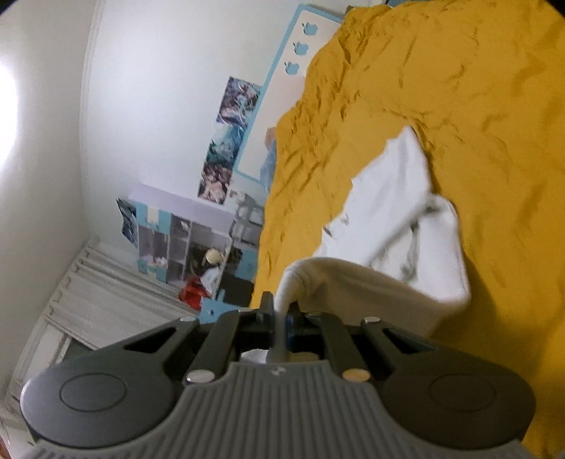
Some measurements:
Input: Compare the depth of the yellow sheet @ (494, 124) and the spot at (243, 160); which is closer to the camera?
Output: The yellow sheet @ (494, 124)
